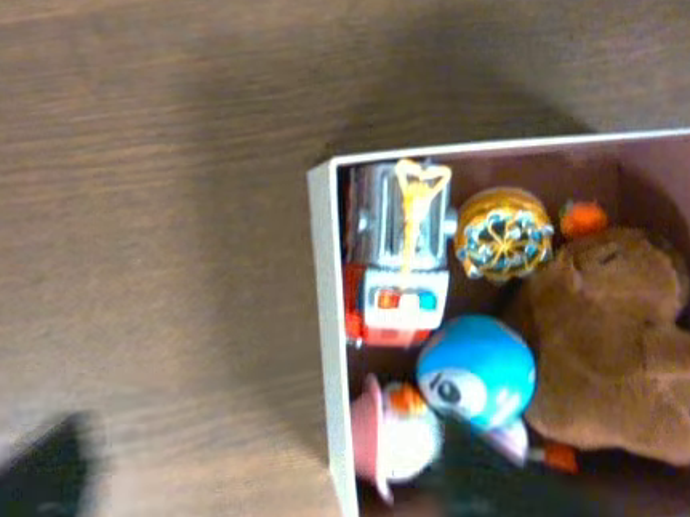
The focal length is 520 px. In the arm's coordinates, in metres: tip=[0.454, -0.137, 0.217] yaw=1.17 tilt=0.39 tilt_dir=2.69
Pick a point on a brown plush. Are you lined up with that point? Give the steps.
Brown plush: pixel (623, 365)
Spot straight below the gripper: (258, 284)
Error right in the picture ~ 0.173 m
Error up in the picture ~ -0.029 m
Picture right, in the arm's axes = (cos(yaw), sin(yaw)) = (cos(1.17), sin(1.17)) = (0.390, 0.921)
Picture up, in the arm's axes = (-sin(yaw), cos(yaw)) = (-0.921, 0.390)
Move = error right * picture right + error up * picture up = 0.173 * (0.390, 0.921) + (-0.029) * (-0.921, 0.390) = (0.094, 0.148) m
New position = tip + move = (0.454, -0.137) + (0.094, 0.148) = (0.548, 0.011) m
Distance to move = sqrt(0.094**2 + 0.148**2) = 0.175 m
Lined up (within 0.02 m)? 0.175 >= 0.02, so no
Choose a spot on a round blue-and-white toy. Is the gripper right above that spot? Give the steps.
Round blue-and-white toy: pixel (477, 365)
Spot straight below the gripper: (258, 284)
Error right in the picture ~ 0.110 m
Error up in the picture ~ -0.033 m
Picture right, in the arm's axes = (cos(yaw), sin(yaw)) = (cos(1.17), sin(1.17)) = (0.390, 0.921)
Picture up, in the arm's axes = (-sin(yaw), cos(yaw)) = (-0.921, 0.390)
Move = error right * picture right + error up * picture up = 0.110 * (0.390, 0.921) + (-0.033) * (-0.921, 0.390) = (0.073, 0.088) m
New position = tip + move = (0.454, -0.137) + (0.073, 0.088) = (0.527, -0.049) m
Distance to move = sqrt(0.073**2 + 0.088**2) = 0.114 m
Lined up (within 0.02 m)? 0.114 >= 0.02, so no
